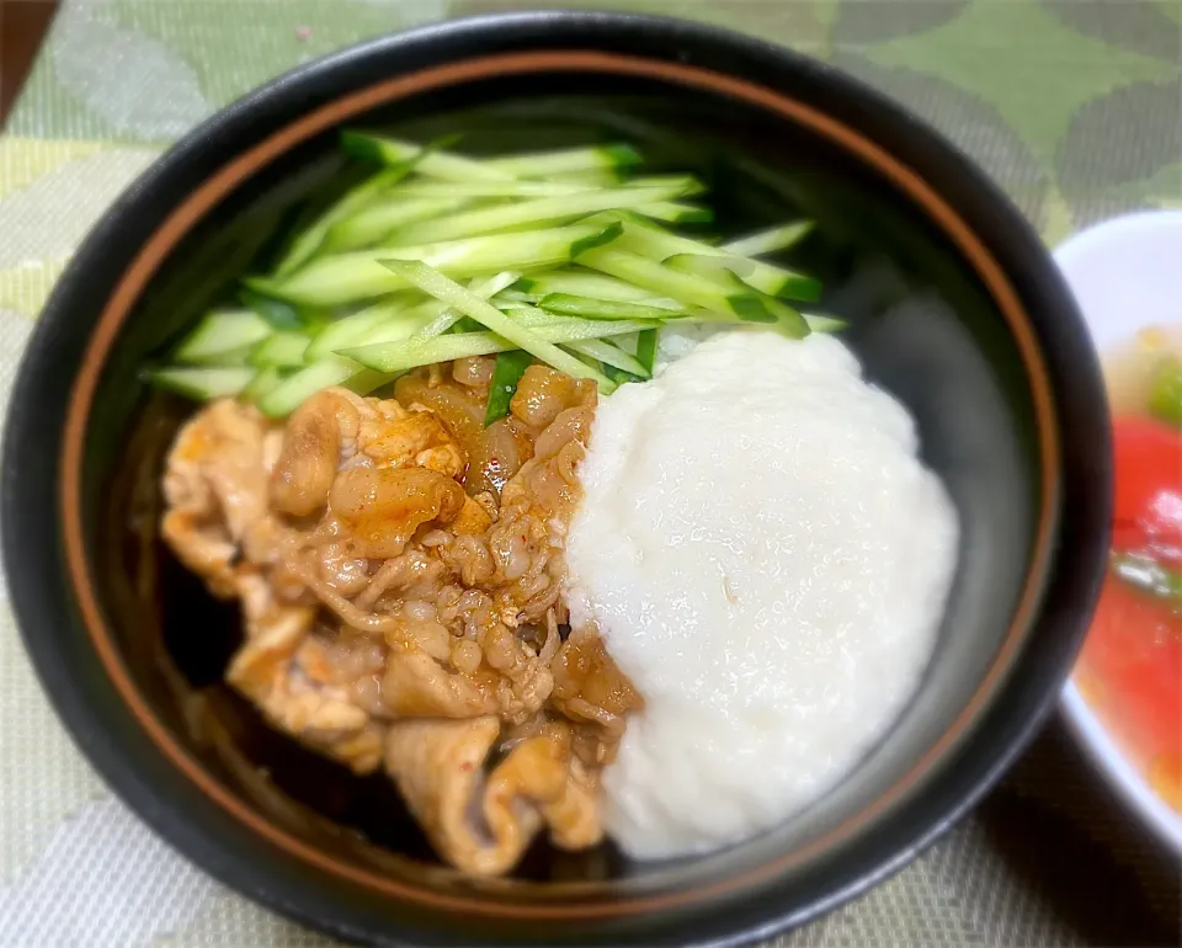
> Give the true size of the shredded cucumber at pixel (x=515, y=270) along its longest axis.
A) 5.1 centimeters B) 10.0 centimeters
B
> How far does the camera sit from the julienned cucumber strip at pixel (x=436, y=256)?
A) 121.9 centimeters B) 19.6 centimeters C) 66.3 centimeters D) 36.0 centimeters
B
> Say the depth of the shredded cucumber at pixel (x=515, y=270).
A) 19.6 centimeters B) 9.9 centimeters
A
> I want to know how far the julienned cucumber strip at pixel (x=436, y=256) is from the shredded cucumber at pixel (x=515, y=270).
1.2 centimeters.
